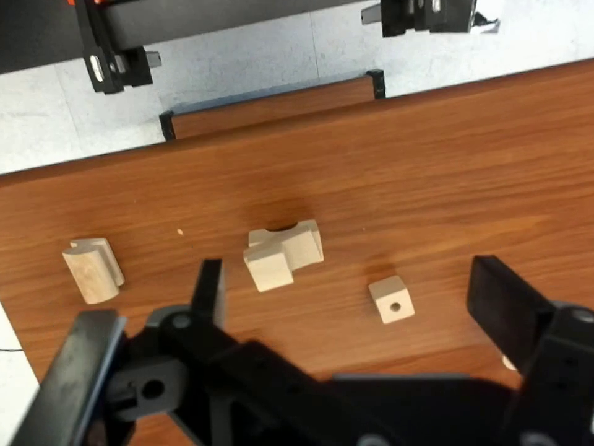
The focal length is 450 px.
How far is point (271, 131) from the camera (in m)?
0.39
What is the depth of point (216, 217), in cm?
41.3
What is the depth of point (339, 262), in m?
0.43
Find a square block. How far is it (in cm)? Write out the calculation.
Position in the image: (393, 300)
Edges: (384, 278), (399, 320)
Span in pixels = √((399 − 384)² + (320 − 278)²) = 45 px
Real span ≈ 4.1 cm
Depth = focal length × real span / span in pixels = 450 × 4.1 / 45 = 41.0 cm
